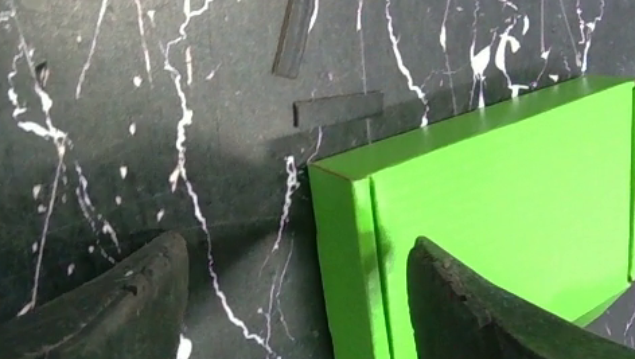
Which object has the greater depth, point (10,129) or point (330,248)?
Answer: Point (330,248)
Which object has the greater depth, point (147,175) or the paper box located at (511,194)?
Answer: The paper box located at (511,194)
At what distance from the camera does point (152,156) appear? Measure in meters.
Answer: ~0.141 m
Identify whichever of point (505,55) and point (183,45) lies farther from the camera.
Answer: Point (505,55)
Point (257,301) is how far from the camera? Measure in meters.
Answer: ~0.168 m
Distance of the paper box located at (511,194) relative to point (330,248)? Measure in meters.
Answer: ~0.059 m
